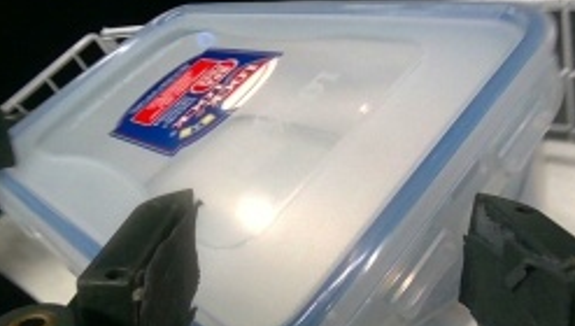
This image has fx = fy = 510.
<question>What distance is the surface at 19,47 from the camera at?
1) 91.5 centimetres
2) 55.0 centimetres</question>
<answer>1</answer>
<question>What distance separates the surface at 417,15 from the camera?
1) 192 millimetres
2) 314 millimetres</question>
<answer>2</answer>
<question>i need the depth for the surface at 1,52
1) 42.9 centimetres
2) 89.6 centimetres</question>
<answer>2</answer>
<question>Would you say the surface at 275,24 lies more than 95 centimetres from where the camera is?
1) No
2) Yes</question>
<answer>1</answer>
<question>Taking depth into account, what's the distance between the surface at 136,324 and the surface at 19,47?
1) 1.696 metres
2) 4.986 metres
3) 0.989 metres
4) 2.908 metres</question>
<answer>3</answer>
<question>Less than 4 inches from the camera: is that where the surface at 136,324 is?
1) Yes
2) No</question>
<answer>1</answer>
